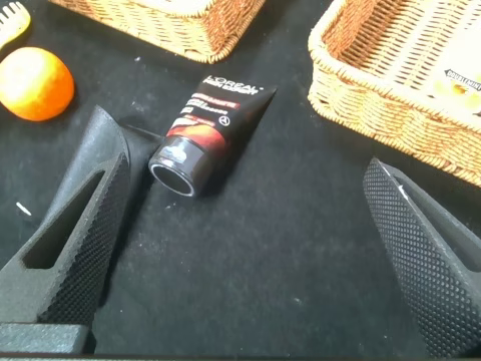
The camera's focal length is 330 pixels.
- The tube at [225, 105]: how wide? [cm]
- Close to 5.3 centimeters.
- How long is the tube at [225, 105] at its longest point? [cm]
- Best guess, 12.2 centimeters.
